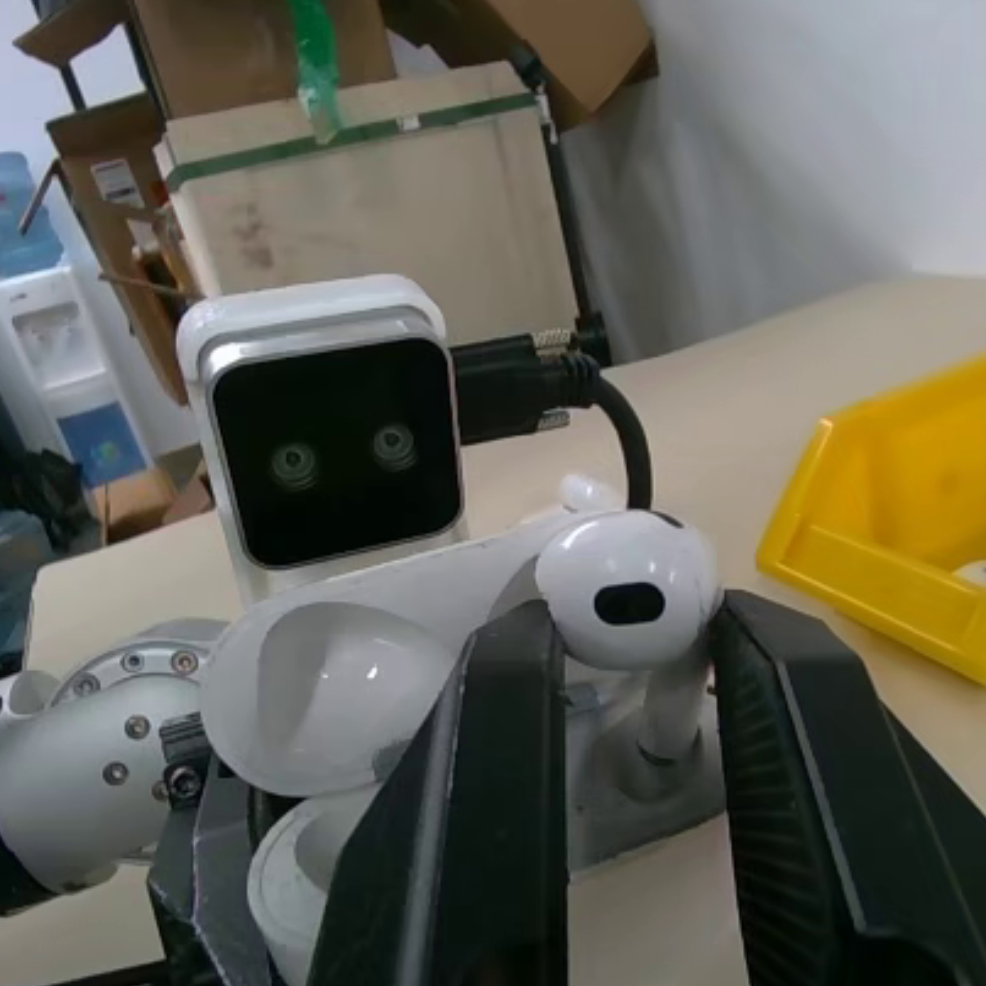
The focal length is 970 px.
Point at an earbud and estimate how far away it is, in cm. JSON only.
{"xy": [630, 578], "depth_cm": 9.6}
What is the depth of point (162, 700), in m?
0.216
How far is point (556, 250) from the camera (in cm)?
101.0
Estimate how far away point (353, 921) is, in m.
0.062
